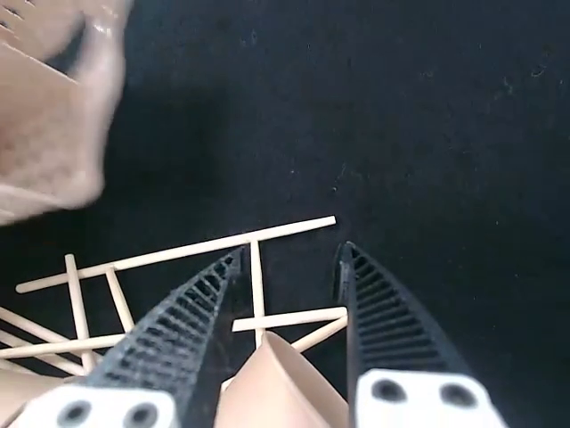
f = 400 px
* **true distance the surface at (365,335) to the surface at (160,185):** 20cm
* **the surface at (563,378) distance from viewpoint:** 19cm
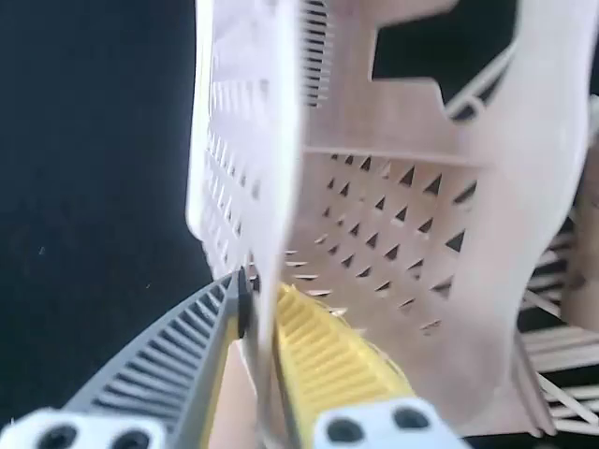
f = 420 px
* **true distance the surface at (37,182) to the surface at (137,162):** 7cm
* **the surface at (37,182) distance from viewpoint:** 27cm
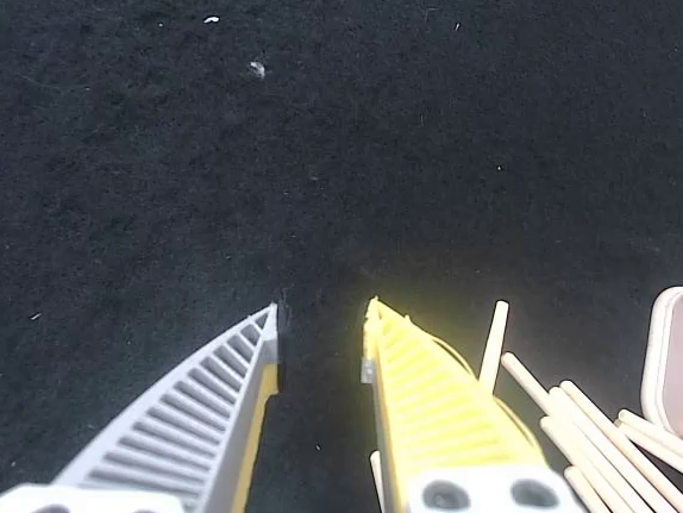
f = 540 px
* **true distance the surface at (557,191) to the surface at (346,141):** 10cm
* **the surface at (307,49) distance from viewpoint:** 23cm
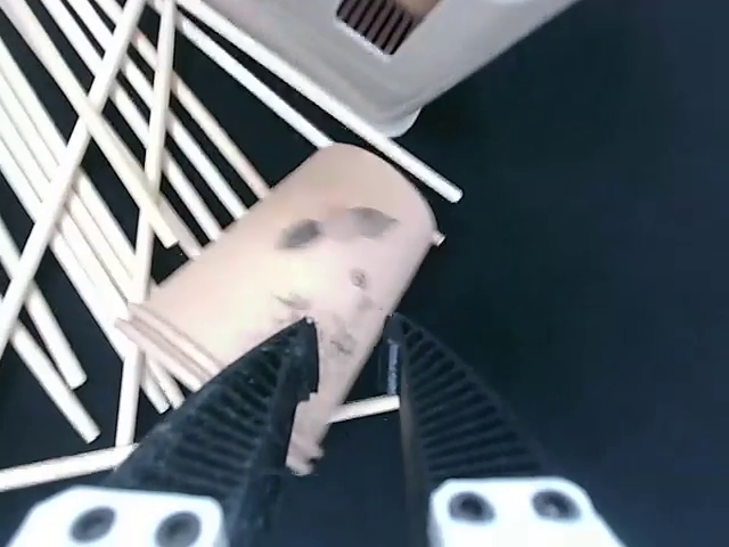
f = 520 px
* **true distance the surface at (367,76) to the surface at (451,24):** 6cm
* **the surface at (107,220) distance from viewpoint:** 20cm
